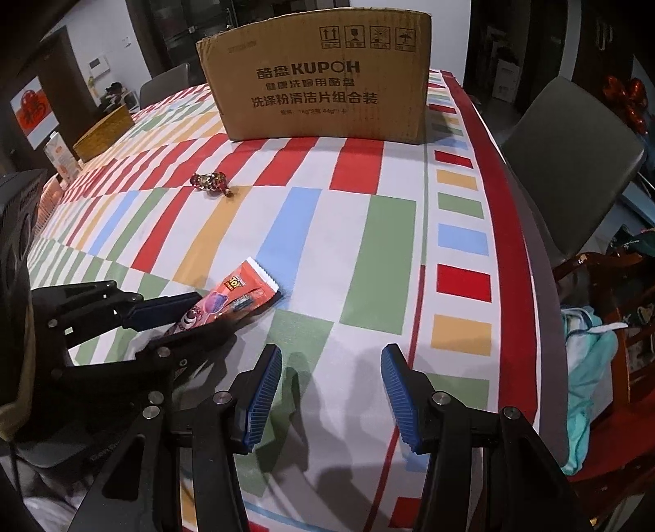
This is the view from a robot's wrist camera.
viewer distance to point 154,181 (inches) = 10.3
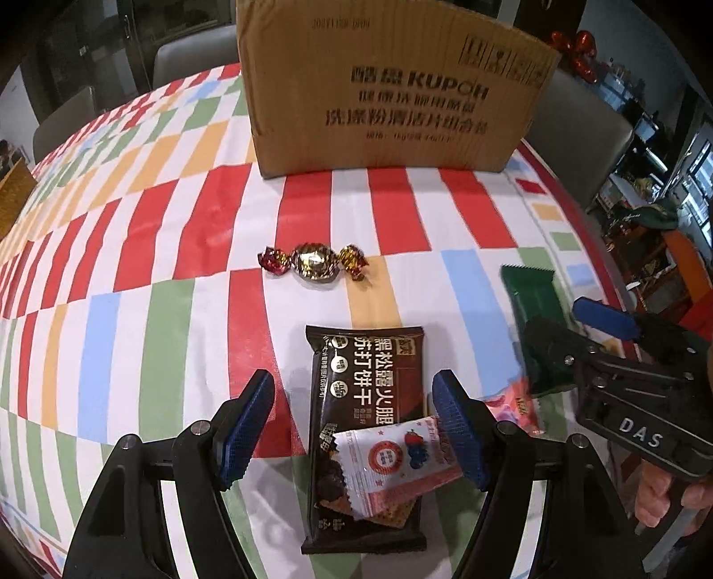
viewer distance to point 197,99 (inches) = 11.5
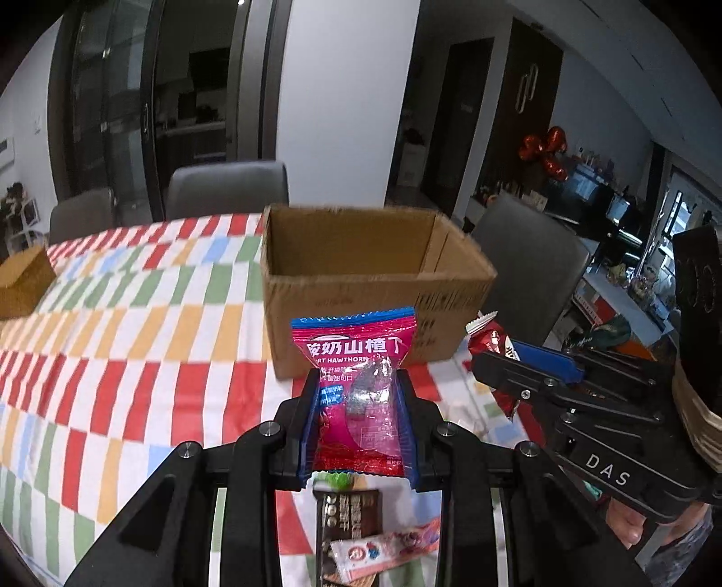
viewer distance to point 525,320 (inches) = 26.3
